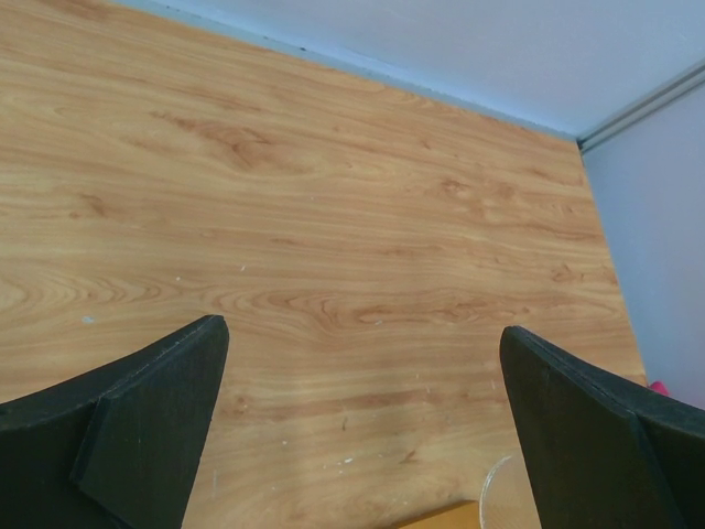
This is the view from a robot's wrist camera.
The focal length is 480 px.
- What is the distance between the camera and the spot at pixel (492, 56)?
- 27.8 in
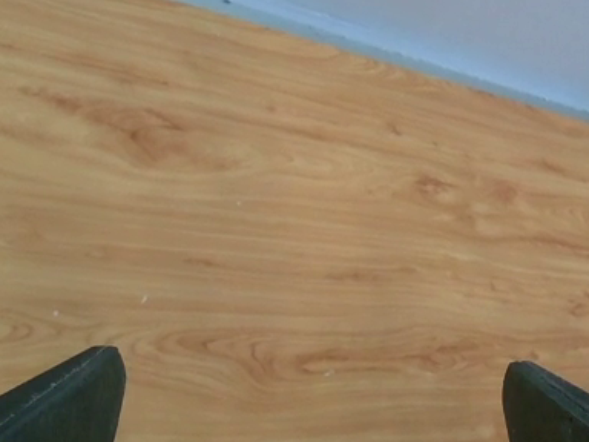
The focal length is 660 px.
- What is the distance between the camera and the spot at pixel (89, 270)?
- 18.9 in
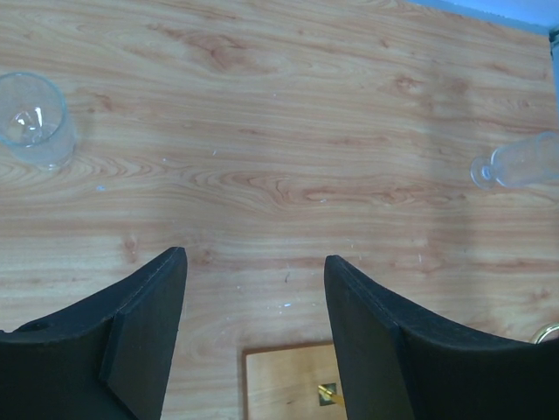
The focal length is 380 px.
- What is the distance between the camera and the spot at pixel (161, 192)?
- 17.8 in
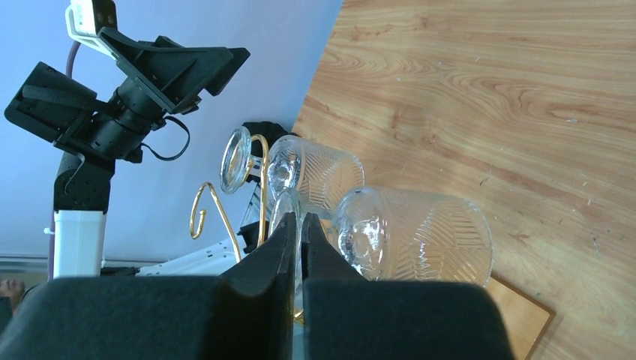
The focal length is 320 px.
- What is the distance between the camera and the spot at pixel (593, 118)?
- 14.0 in
